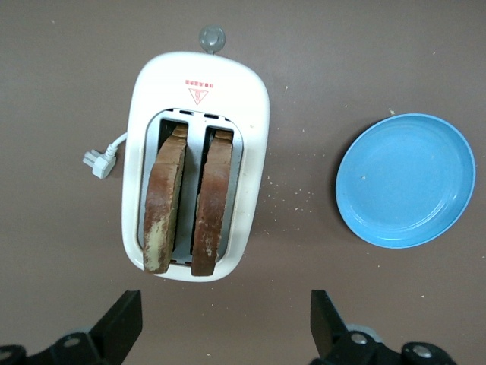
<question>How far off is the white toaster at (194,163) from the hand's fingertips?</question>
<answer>14.2cm</answer>
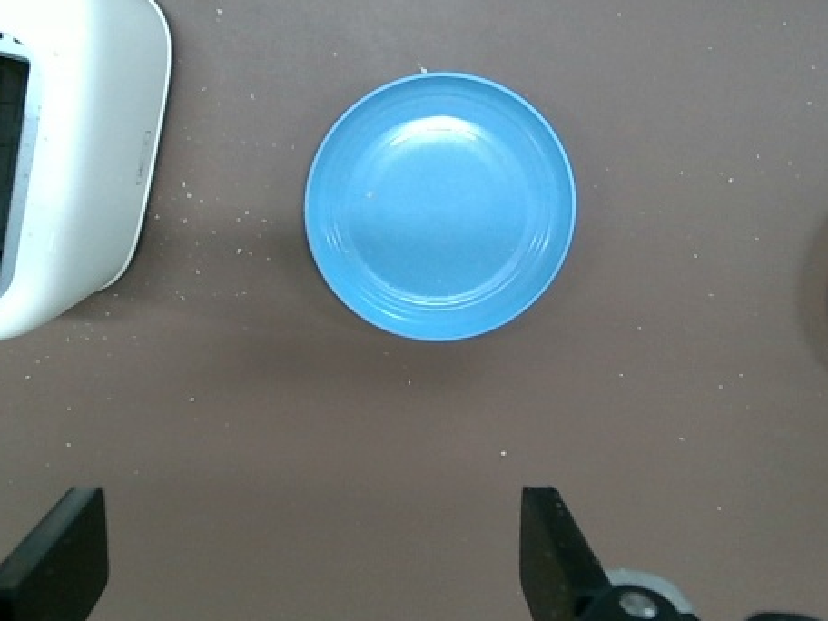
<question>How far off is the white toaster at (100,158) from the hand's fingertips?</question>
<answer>29.5cm</answer>
